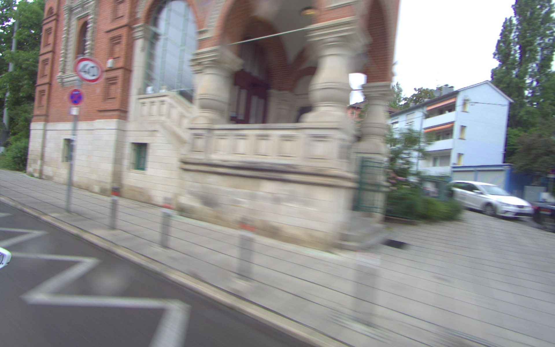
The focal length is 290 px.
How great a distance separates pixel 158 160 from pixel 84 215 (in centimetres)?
280

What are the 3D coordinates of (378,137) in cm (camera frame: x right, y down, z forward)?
(317, -133, 903)

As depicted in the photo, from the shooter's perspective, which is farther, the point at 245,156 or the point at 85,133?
the point at 85,133

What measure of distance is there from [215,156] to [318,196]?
10.3 feet

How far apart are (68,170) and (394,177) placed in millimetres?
14519

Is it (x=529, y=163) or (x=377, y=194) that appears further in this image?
(x=529, y=163)

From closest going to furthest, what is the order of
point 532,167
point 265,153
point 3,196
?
point 265,153, point 3,196, point 532,167

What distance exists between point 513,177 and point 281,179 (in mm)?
25921

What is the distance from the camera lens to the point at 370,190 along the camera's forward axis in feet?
28.8

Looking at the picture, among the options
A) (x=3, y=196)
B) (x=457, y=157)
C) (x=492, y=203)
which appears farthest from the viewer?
(x=457, y=157)

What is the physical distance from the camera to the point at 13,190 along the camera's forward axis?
31.0 feet

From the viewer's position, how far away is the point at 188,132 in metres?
8.02

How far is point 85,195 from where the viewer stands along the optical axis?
9.97 metres

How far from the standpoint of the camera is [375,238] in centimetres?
710

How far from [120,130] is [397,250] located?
964 centimetres

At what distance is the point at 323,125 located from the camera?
19.0 ft

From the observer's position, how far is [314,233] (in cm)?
578

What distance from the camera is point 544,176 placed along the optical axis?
21.9 m

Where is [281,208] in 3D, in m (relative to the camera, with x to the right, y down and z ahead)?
(0.06, 0.58, 6.25)

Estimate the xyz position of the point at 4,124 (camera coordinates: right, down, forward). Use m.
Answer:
(-19.12, -3.80, 19.86)

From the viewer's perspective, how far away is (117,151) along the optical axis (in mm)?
10148

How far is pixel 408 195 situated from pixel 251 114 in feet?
21.4

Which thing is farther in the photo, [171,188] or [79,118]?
[79,118]
